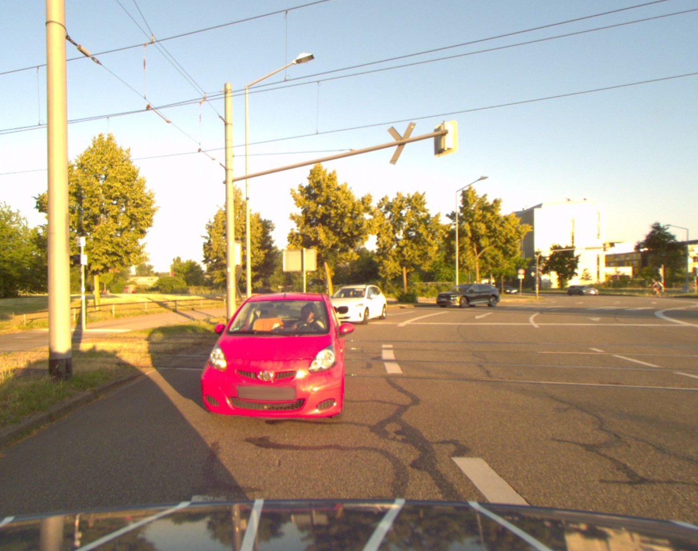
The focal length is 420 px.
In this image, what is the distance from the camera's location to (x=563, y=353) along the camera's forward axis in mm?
10549

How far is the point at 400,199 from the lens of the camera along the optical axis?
36243mm

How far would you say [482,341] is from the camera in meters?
12.5

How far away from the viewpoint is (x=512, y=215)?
40.4 meters

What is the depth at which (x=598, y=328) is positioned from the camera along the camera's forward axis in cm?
1591

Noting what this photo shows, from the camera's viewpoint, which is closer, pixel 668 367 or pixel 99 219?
pixel 668 367

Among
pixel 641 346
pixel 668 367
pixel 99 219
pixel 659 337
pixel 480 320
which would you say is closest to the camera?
pixel 668 367

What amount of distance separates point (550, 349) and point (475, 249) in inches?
1278

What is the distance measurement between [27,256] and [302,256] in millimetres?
33127

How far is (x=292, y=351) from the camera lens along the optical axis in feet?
15.0

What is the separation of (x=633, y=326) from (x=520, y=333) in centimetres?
493

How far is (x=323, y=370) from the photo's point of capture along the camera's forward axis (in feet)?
15.7

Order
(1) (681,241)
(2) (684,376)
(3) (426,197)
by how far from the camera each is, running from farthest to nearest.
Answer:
1. (1) (681,241)
2. (3) (426,197)
3. (2) (684,376)

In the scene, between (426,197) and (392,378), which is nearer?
(392,378)

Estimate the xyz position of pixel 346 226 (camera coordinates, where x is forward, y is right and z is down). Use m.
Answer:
(25.61, -0.48, -2.94)

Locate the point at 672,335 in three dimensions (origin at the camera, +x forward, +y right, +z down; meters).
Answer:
(14.04, 8.83, 1.74)

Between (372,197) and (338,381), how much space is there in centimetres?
2162

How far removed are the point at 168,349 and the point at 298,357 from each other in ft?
23.3

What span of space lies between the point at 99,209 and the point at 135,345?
10.8 meters

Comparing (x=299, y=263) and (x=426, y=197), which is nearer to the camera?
(x=299, y=263)

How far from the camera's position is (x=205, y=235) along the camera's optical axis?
102ft

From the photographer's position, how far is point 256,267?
1219 inches

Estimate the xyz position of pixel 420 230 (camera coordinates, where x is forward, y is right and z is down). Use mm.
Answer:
(34030, 4934, -3447)
